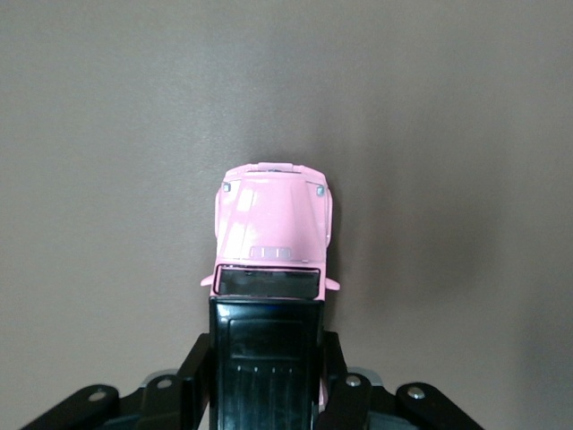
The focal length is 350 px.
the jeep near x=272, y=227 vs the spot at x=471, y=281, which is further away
the spot at x=471, y=281
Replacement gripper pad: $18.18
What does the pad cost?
The pad costs $18.18.
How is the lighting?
Dim and uneven, with soft shadows.
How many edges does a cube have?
A cube has 12 edges.
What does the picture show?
A pink toy car with a black roof sits between black gripper fingers above a plain grey surface.
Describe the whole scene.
A toy car with a pink hood and a black top is at the lower middle of the view, between the two black jaws of a gripper. The background is a plain grey surface with soft shadows to the right of the car. Nothing else is on the surface.
